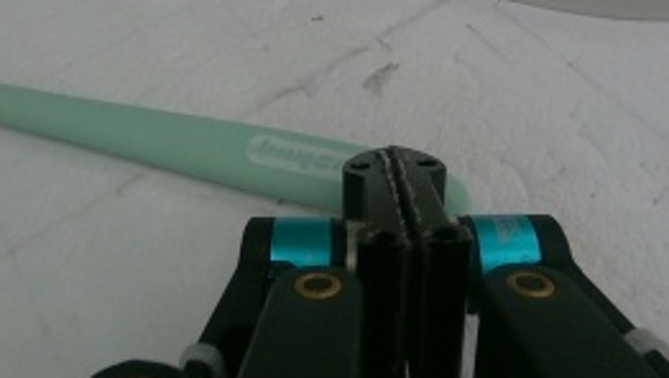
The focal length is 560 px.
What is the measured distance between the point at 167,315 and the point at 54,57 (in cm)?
7.6

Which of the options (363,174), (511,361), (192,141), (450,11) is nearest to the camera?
(511,361)

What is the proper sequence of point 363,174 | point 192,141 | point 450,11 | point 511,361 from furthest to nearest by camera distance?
1. point 450,11
2. point 192,141
3. point 363,174
4. point 511,361

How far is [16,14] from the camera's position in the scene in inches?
5.76

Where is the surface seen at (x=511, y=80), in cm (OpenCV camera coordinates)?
(4.3, -2.6, 13.3)

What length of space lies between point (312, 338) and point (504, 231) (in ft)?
0.115

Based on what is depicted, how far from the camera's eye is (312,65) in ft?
0.445

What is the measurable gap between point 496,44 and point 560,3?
0.070 feet

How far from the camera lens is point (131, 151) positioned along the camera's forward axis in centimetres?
12.1

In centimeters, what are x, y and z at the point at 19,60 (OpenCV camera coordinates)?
(-8.0, -3.3, 13.8)

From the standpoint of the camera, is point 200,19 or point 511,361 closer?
point 511,361

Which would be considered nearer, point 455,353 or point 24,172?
point 455,353

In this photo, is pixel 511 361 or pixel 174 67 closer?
pixel 511 361

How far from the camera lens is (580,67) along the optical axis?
13.4cm

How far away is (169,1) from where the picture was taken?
14.7 centimetres

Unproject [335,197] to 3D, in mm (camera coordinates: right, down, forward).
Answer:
(0, 2, 109)

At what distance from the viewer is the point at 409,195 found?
84 mm

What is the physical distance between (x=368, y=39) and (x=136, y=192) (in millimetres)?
67

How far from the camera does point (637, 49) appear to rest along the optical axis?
0.449 ft

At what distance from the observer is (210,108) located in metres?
0.130

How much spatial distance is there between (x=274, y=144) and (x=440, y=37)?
0.054 m

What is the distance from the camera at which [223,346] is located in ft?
0.235

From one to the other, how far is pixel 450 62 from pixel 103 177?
3.37 inches
